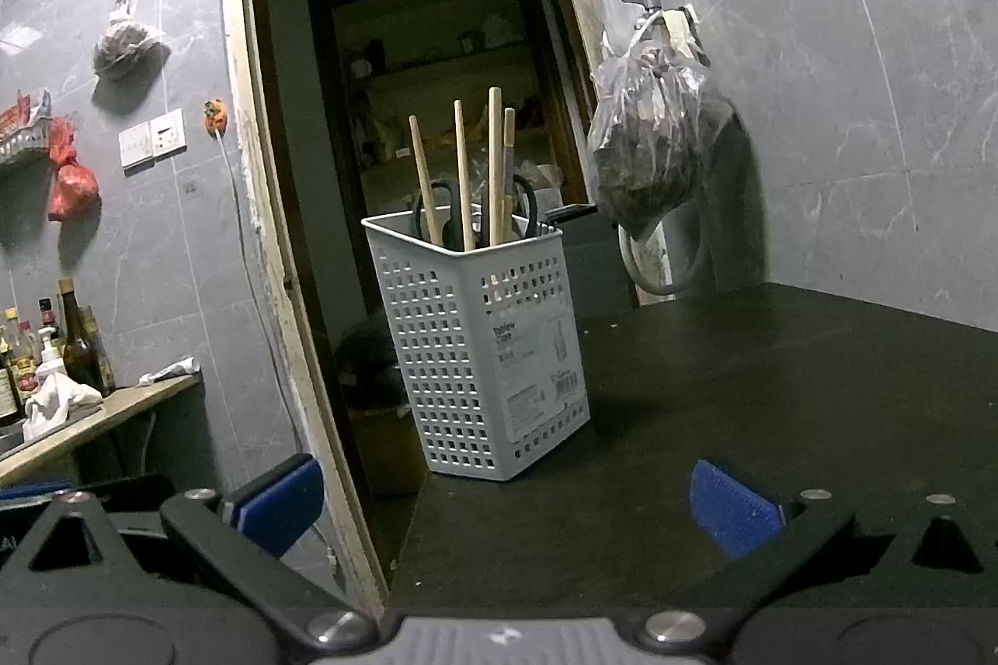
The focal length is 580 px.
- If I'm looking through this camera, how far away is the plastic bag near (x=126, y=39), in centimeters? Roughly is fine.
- approximately 92 cm
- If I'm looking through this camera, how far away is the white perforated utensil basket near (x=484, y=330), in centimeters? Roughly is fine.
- approximately 34 cm
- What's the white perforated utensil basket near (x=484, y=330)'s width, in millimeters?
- approximately 123 mm
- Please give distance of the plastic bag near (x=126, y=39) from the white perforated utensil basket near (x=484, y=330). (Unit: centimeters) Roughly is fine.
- approximately 117 cm
